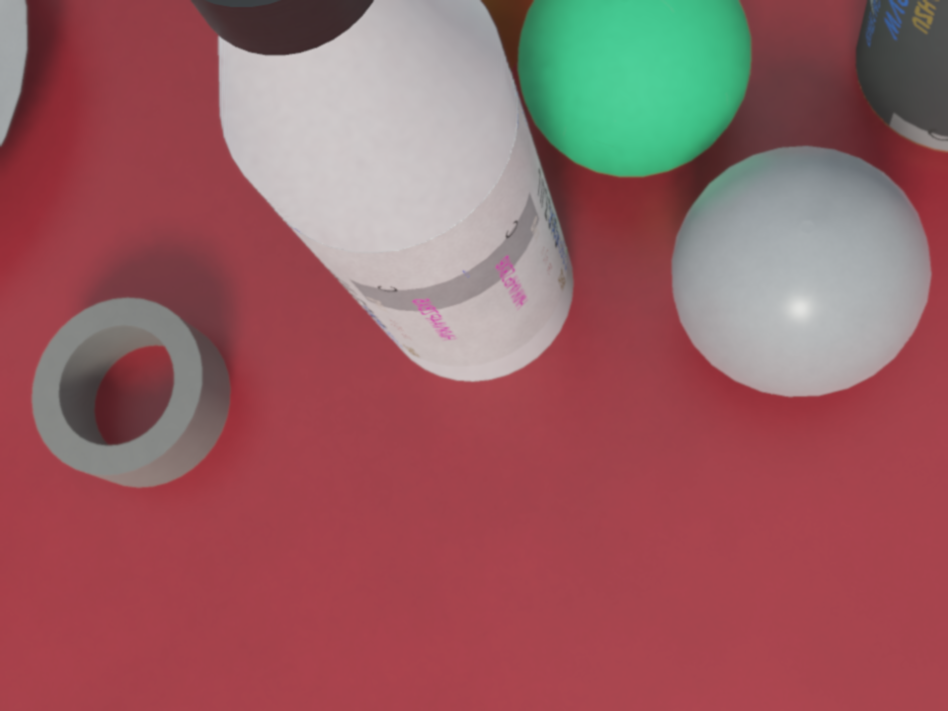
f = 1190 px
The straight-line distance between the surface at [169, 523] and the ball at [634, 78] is 6.5 in.
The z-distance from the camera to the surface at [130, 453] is 11.8 in.
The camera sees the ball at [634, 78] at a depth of 10.5 in.
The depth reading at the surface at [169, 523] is 12.4 in.
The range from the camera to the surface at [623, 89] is 10.6 in.
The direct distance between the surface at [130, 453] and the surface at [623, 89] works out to 5.9 in.
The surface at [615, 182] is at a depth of 12.5 in.
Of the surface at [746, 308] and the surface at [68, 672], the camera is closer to the surface at [746, 308].
